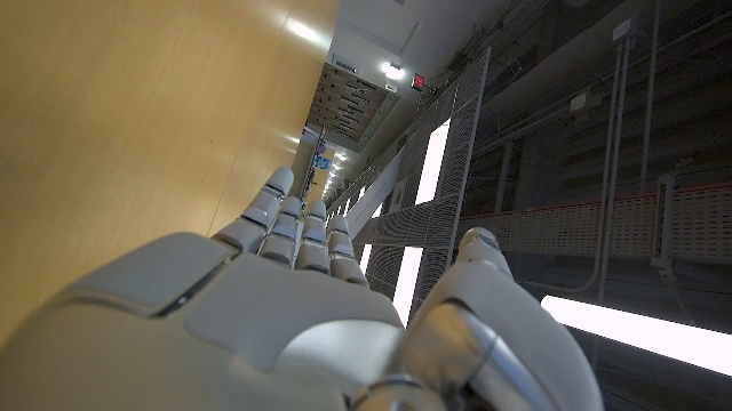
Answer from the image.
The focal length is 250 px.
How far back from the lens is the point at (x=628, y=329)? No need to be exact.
Around 122 cm.

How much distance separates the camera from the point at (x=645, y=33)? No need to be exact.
Around 185 cm.

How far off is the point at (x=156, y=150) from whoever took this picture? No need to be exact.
Around 23 cm.

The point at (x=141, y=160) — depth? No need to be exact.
Close to 22 cm.

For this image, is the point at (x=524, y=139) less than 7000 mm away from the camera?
Yes

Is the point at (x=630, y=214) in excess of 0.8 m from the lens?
Yes

